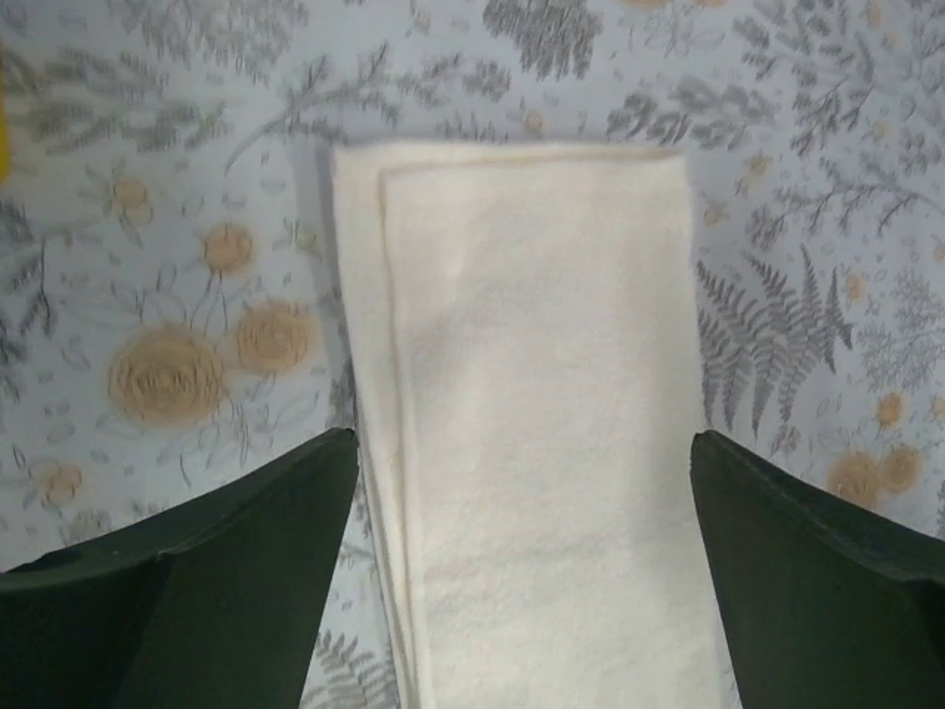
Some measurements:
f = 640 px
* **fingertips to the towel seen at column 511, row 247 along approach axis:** 14.8 centimeters.
